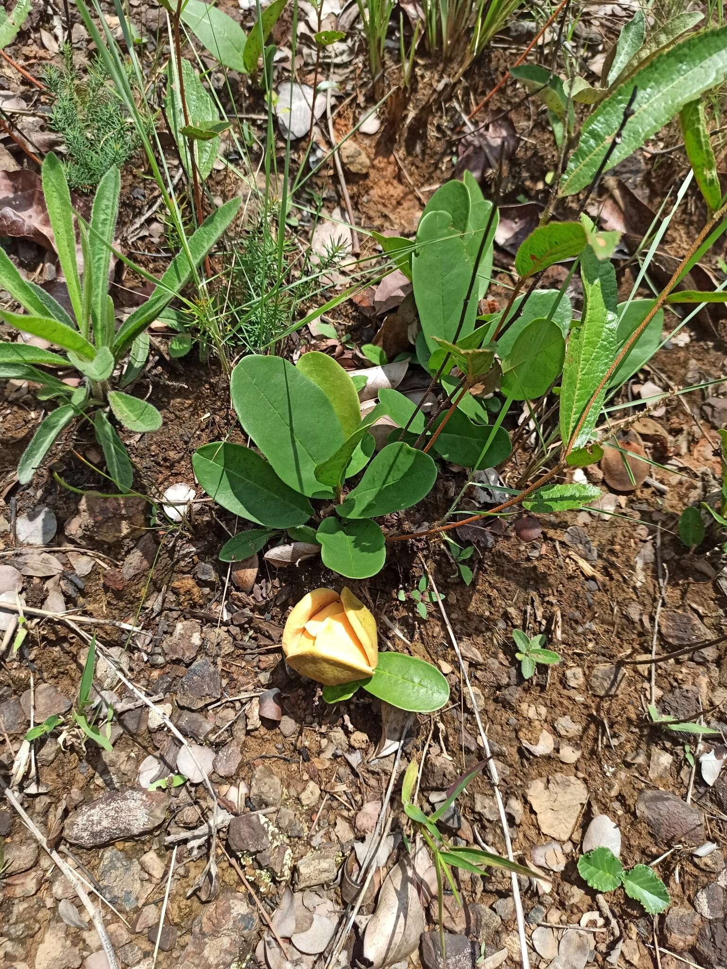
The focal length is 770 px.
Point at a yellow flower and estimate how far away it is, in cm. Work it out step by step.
Pixel: (330, 638)
Opposite edges: (300, 602), (364, 677)
Apparent size = √((364 - 300)² + (677 - 602)²) = 99 px
True size ≈ 4.0 cm
Depth = focal length × true size / apparent size = 770 × 4.0 / 99 = 31.1 cm
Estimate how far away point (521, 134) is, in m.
0.415
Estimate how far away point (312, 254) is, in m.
0.385
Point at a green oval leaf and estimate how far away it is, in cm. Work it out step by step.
Pixel: (286, 419)
Opposite edges: (249, 356), (331, 496)
Apparent size = √((331 - 249)² + (496 - 356)²) = 162 px
True size ≈ 6.7 cm
Depth = focal length × true size / apparent size = 770 × 6.7 / 162 = 31.8 cm
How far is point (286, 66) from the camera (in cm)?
40.8
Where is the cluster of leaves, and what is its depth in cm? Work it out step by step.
Pixel: (88, 121)
Opposite edges: (67, 44), (102, 177)
Apparent size = √((102 - 67)² + (177 - 44)²) = 138 px
True size ≈ 6.5 cm
Depth = focal length × true size / apparent size = 770 × 6.5 / 138 = 36.3 cm
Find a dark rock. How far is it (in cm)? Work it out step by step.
Pixel: (115, 817)
Opposite edges: (63, 832), (168, 800)
Apparent size = √((168 - 63)² + (832 - 800)²) = 110 px
True size ≈ 4.3 cm
Depth = focal length × true size / apparent size = 770 × 4.3 / 110 = 30.1 cm
